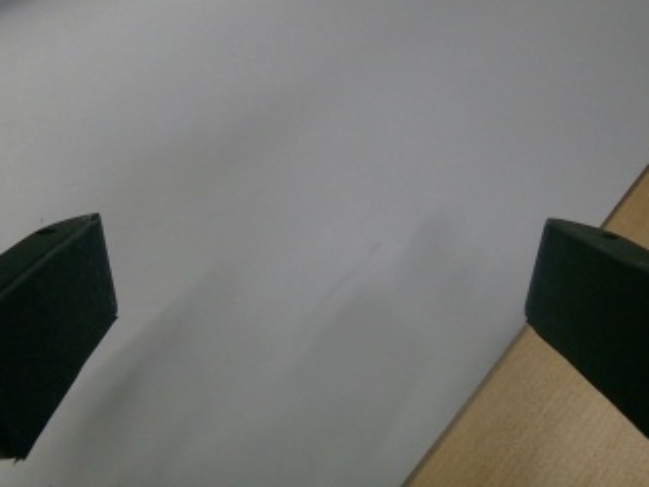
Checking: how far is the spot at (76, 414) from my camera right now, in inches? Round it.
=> The spot at (76, 414) sits about 4 in away.
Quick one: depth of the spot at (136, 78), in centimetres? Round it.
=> Somewhere near 15 cm.
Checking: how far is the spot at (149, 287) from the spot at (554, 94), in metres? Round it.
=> I get 0.16 m.
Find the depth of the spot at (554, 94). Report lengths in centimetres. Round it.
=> The camera is 17 cm from the spot at (554, 94).
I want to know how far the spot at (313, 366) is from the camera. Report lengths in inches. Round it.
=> Maybe 5 in.
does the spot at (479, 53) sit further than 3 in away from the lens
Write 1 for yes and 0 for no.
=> 1
